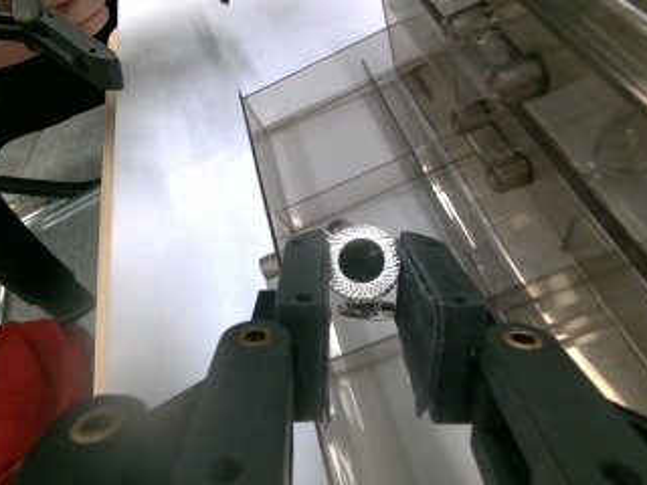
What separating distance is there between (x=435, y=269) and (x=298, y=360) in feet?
0.102

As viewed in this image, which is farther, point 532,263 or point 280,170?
point 280,170

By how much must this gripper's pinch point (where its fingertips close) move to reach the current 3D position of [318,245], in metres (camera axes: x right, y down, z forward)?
(-0.010, -0.006, -0.017)

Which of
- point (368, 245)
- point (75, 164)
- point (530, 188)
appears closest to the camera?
point (368, 245)

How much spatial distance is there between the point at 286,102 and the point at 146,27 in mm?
217

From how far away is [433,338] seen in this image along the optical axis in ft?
0.244

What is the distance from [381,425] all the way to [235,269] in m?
0.096

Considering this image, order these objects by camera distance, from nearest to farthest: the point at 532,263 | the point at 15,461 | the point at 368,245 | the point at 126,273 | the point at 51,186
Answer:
1. the point at 368,245
2. the point at 532,263
3. the point at 126,273
4. the point at 15,461
5. the point at 51,186

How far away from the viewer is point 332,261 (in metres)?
0.098

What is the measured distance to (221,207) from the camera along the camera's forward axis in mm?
231

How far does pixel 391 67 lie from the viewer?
0.765 feet

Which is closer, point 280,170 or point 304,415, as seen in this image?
point 304,415

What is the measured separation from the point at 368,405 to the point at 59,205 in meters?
1.539

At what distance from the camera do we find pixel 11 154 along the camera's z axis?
1.715m

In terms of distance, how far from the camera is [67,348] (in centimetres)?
33.1

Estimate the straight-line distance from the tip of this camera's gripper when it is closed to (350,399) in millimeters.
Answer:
69

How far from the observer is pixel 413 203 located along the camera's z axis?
0.193 m

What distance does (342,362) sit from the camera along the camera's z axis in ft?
0.548

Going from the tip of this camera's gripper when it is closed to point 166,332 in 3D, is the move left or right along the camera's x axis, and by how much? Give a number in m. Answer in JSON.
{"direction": "left", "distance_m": 0.081}

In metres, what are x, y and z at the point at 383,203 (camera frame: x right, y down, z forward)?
(0.027, -0.018, 0.198)

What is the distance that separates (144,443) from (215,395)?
0.41 inches

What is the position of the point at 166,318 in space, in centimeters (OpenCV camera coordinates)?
(-7.3, 3.5, 20.5)

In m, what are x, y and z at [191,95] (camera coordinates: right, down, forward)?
(-0.089, -0.098, 0.294)

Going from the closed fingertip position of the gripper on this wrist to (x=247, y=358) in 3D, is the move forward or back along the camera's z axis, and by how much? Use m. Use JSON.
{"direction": "back", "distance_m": 0.049}

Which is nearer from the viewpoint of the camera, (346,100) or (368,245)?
(368,245)

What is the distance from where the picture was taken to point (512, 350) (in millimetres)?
65

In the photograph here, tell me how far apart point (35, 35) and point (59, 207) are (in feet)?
4.546
